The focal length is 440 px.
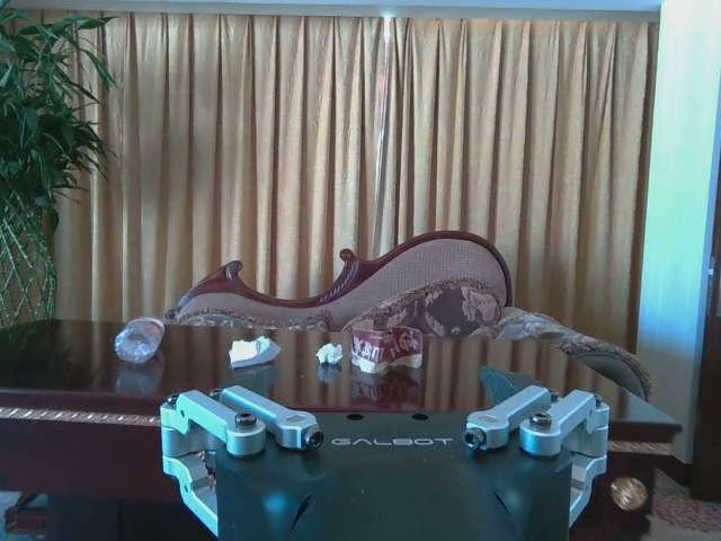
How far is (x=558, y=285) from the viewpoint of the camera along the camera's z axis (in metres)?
2.72

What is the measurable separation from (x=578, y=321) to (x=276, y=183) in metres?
2.06

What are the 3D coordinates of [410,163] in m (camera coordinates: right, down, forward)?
(0.335, -0.670, 2.711)

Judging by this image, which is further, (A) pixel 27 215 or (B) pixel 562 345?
(A) pixel 27 215

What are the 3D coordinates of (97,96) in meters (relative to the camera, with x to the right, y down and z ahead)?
(-1.586, -1.083, 2.677)

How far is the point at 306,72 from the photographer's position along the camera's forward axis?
8.714 ft

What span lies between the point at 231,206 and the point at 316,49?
1.08m

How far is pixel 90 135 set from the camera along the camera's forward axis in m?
2.18

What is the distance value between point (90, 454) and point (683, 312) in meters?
2.26

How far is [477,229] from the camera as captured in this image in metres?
2.71

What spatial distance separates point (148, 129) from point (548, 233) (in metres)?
2.55

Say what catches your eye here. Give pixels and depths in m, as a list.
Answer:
- bottle [139, 339]: 0.704 m

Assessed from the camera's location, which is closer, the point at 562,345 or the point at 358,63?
the point at 562,345

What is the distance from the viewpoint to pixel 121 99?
105.66 inches

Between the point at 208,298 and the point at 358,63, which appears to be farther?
the point at 358,63

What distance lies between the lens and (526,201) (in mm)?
2709

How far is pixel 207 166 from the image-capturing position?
271.3cm

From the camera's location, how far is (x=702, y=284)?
1829 millimetres
